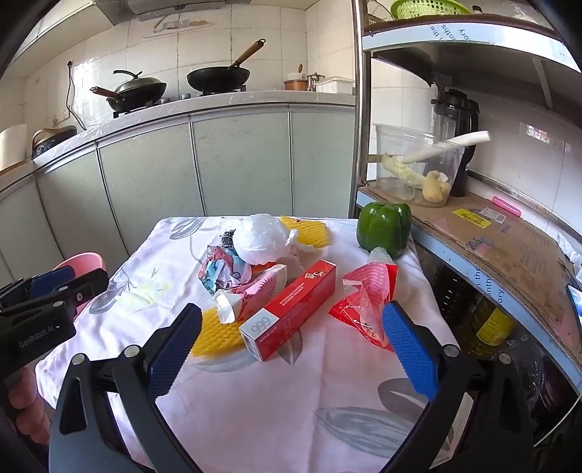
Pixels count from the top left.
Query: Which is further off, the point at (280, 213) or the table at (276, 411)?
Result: the point at (280, 213)
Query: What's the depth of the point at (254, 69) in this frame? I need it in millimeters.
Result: 1085 mm
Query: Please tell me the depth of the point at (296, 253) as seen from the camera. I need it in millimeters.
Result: 299 mm
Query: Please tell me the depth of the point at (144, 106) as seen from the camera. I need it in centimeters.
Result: 73.9 cm
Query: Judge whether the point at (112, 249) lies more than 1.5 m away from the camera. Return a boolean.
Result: false
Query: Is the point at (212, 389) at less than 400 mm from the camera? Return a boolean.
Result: true
